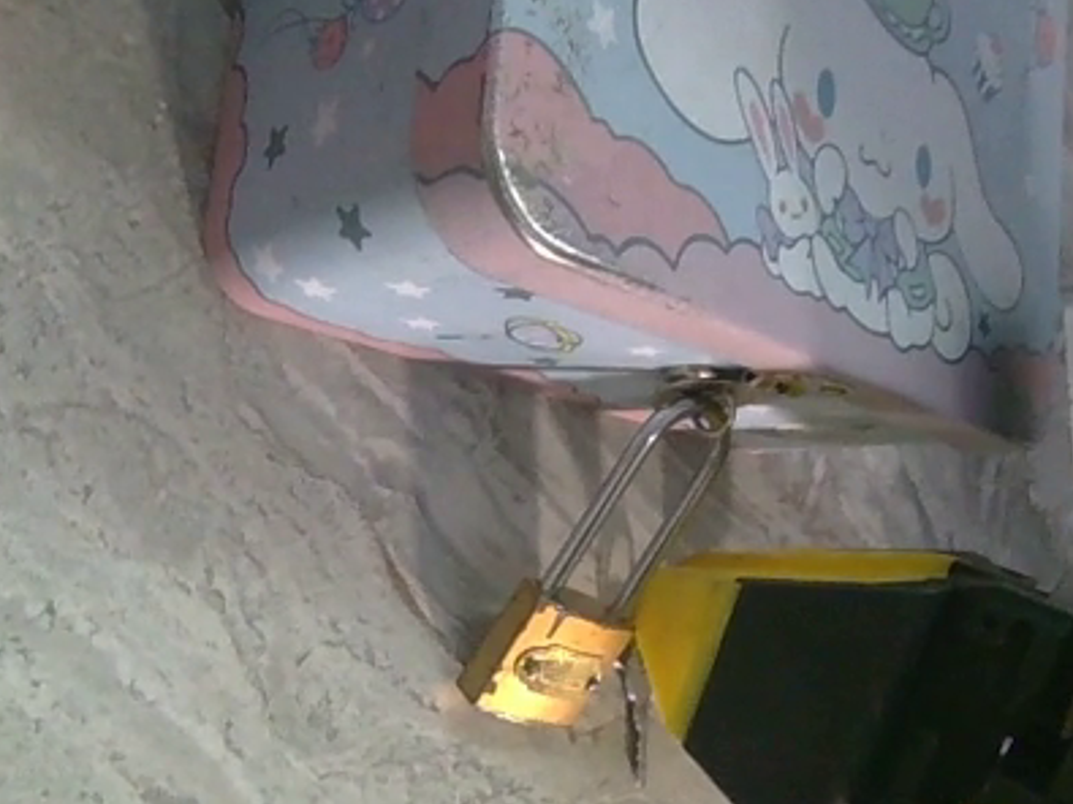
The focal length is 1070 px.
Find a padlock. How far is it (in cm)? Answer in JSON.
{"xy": [544, 655], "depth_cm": 20.5}
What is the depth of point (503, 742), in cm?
22.2
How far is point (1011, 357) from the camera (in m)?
0.225
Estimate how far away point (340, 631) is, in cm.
19.4
